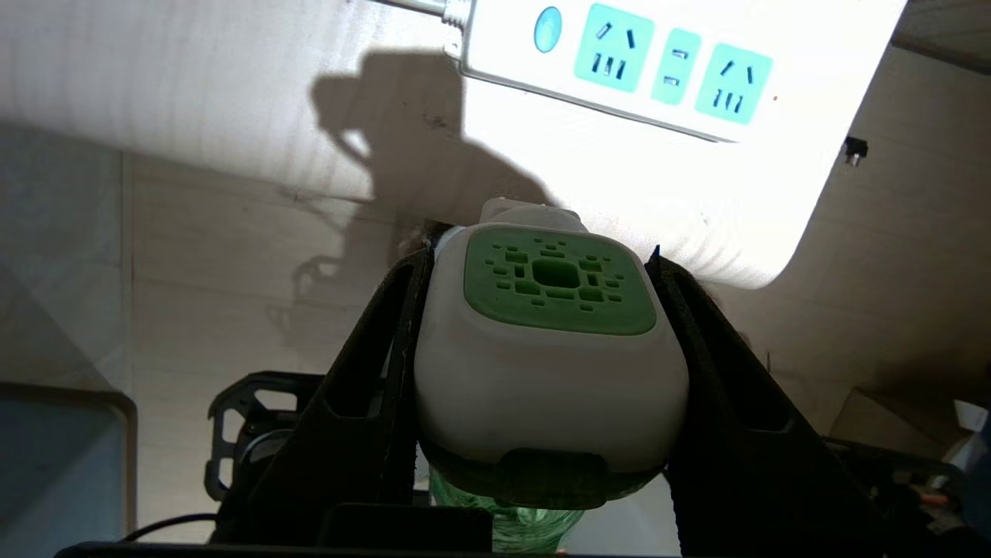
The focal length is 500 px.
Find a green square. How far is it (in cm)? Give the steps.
Location: (548, 280)
Edges: (464, 270), (648, 291)
Span in the image = sqrt((648 - 464)**2 + (291 - 270)**2) = 185 px
Real span ~ 3.3 cm
Depth = focal length * real span / span in the image = 500 * 3.3 / 185 = 8.9 cm
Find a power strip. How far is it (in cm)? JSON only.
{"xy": [662, 63], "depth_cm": 25.4}
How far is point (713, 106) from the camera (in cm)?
26.4
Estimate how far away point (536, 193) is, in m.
0.28
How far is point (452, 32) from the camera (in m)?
0.25
